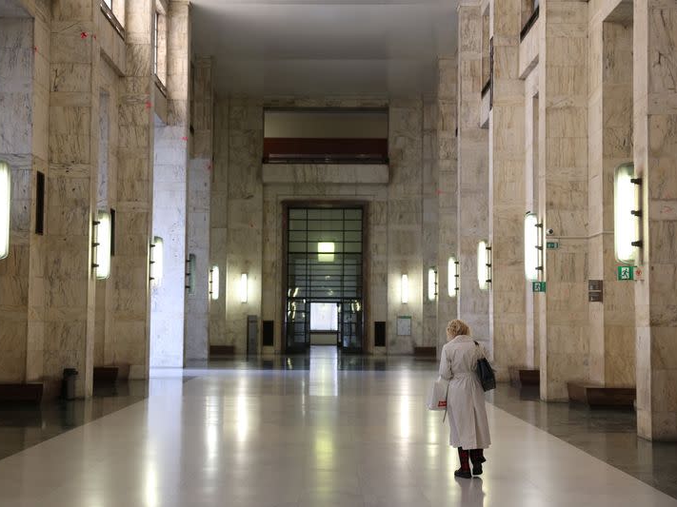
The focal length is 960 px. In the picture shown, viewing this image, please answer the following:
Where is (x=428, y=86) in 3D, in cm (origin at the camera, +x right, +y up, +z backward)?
(329, 610, -3489)

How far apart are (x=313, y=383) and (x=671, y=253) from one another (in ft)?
33.3

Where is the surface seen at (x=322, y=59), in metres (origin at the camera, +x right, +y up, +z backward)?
(-0.53, 6.41, -31.57)

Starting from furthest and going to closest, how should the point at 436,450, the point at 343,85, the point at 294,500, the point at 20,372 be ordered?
1. the point at 343,85
2. the point at 20,372
3. the point at 436,450
4. the point at 294,500

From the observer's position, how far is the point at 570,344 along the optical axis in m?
16.6

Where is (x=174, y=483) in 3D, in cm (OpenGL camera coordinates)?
(-141, -199, -823)

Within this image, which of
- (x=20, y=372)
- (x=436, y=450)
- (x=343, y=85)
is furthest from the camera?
(x=343, y=85)

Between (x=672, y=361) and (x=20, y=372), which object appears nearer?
(x=672, y=361)

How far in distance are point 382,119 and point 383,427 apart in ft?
98.5

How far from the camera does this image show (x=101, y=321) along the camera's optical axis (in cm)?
2071

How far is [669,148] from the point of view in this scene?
1168 cm

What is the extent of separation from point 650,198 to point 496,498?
17.5ft

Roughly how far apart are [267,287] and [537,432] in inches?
975

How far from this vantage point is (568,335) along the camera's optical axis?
16.6 metres

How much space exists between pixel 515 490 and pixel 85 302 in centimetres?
978

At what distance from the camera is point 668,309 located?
11.5m

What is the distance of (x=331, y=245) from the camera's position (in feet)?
126

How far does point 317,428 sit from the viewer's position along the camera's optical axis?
12.3 m

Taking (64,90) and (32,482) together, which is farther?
(64,90)

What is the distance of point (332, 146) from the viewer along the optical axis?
4031cm

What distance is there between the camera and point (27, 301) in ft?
49.9

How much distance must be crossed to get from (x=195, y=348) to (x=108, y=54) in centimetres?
1235

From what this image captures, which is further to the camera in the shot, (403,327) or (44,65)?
(403,327)
